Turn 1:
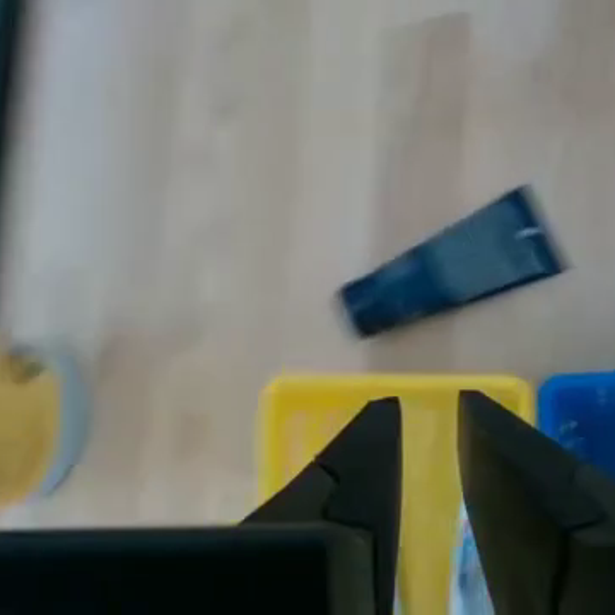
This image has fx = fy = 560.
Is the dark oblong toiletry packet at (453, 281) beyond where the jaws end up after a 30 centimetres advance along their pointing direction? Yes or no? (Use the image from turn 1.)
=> no
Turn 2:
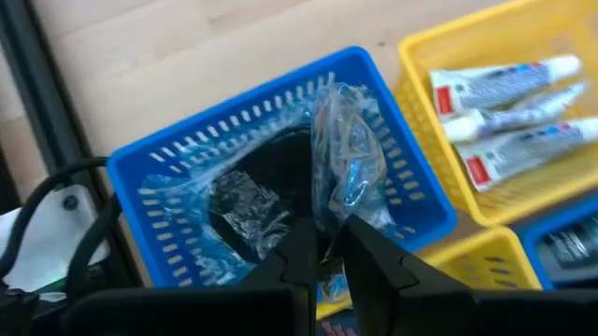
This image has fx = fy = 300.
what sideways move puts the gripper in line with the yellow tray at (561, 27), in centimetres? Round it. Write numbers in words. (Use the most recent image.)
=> eighteen centimetres right
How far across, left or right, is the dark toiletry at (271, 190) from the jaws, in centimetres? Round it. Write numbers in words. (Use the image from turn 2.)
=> three centimetres left
